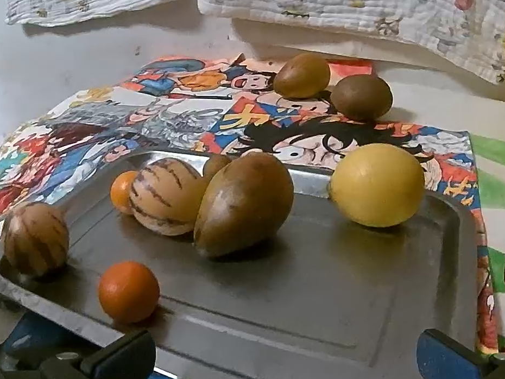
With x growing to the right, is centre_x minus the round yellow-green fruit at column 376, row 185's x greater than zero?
No
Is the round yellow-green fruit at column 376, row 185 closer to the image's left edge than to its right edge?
No
